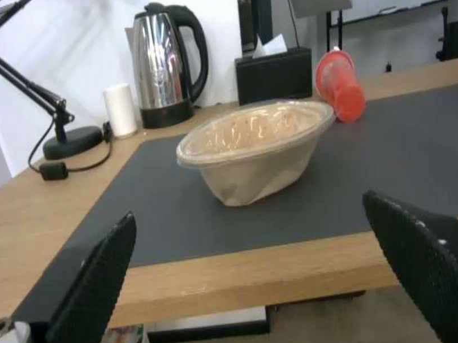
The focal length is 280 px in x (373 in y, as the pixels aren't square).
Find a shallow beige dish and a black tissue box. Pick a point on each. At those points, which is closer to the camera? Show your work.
Shallow beige dish: pixel (250, 152), depth ≈ 29.2 cm
Black tissue box: pixel (279, 76), depth ≈ 73.4 cm
Comparison: 29.2 < 73.4
Answer: shallow beige dish
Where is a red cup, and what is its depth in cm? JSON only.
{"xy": [337, 84], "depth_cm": 54.5}
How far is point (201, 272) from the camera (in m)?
0.28
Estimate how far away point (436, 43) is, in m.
2.70
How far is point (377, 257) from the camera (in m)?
0.25
